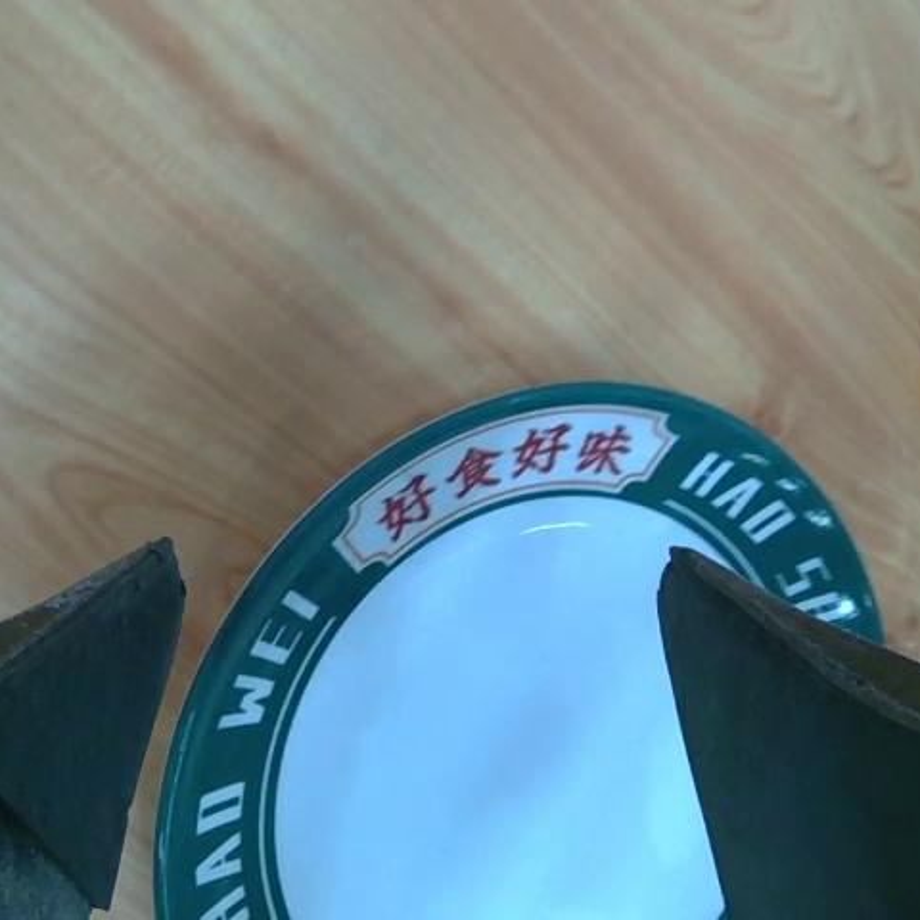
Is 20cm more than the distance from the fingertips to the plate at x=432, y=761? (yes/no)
Yes.

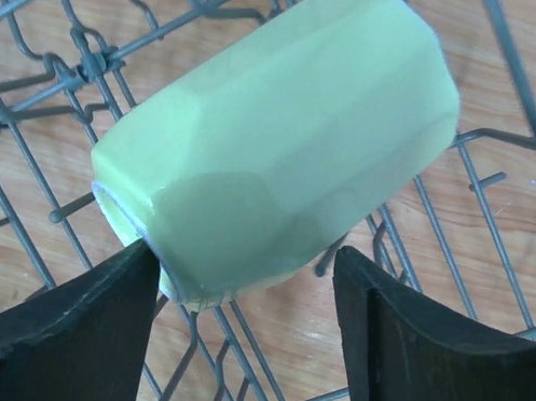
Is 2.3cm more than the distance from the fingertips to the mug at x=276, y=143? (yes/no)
No.

